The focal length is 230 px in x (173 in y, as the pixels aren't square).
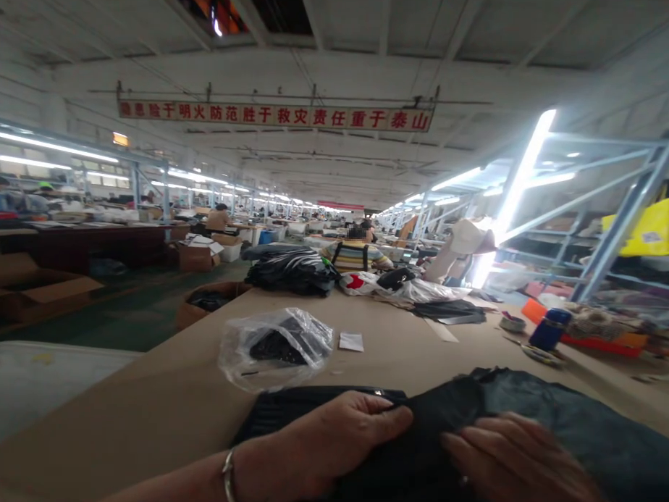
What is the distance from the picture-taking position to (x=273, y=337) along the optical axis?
2.239ft

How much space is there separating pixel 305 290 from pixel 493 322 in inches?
33.96

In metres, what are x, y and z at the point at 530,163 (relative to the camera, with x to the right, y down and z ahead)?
(0.976, -0.580, 1.196)

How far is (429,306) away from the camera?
3.626ft

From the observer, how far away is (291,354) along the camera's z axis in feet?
1.988

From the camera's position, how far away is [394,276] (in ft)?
3.892

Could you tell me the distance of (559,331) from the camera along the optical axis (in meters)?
0.873

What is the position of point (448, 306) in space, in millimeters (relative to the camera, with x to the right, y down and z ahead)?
(558, 368, 1151)

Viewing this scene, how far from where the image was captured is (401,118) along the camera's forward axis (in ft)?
19.546

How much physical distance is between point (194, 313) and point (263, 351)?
69.4cm

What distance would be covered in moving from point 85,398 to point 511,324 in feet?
4.538

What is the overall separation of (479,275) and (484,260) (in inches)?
5.37

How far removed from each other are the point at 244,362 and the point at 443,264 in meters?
1.232

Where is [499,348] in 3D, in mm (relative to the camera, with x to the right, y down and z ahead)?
(567, 453, 813)

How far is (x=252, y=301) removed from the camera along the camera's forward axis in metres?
0.918

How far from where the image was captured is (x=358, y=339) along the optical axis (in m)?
0.739

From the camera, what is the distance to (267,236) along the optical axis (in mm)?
7340
